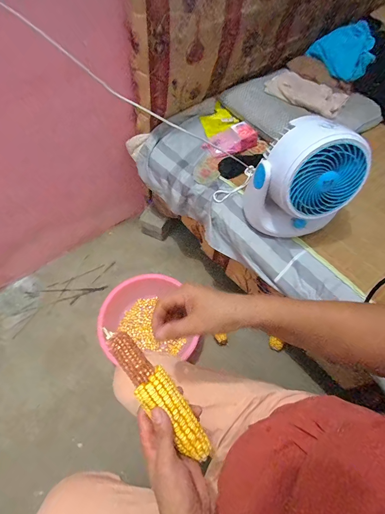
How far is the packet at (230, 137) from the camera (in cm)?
86.2
